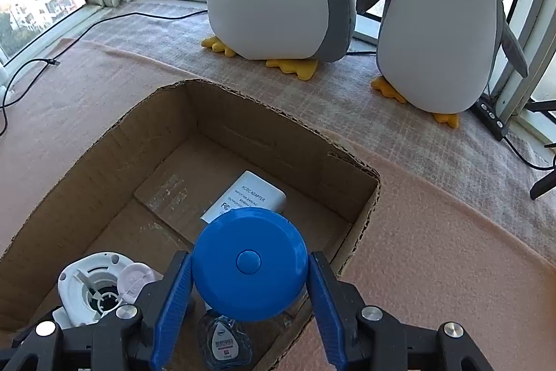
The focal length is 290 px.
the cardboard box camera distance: 22 centimeters
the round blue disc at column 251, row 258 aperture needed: 5 centimeters
